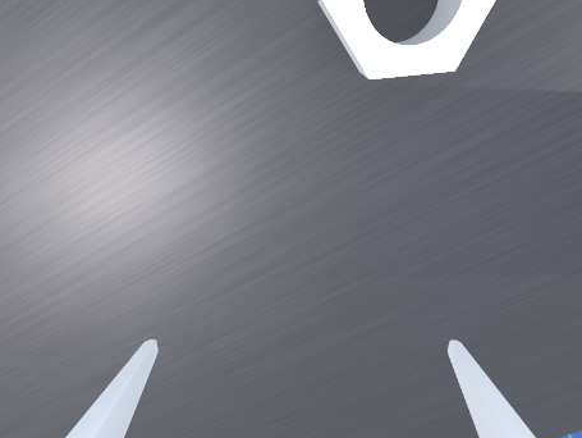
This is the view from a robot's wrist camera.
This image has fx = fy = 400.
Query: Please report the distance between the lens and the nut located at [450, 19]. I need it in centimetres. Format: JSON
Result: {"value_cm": 10.1}
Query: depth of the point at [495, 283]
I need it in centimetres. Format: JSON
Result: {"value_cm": 15.5}
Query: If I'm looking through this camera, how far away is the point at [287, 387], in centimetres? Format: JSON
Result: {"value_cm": 18.1}
